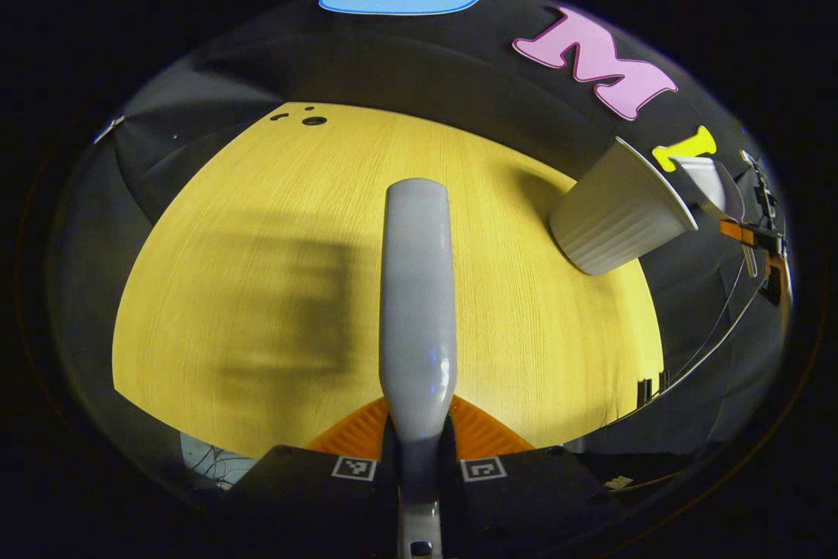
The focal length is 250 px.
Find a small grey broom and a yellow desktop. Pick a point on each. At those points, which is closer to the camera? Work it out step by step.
Small grey broom: at (418, 295), depth ≈ 11.5 cm
Yellow desktop: at (258, 256), depth ≈ 23.3 cm
Depths: 11.5 < 23.3
Closer to the camera: small grey broom
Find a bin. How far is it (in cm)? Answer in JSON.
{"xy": [619, 214], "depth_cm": 26.7}
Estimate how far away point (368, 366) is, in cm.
22.3
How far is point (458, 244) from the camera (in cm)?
32.1
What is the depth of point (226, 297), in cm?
20.3
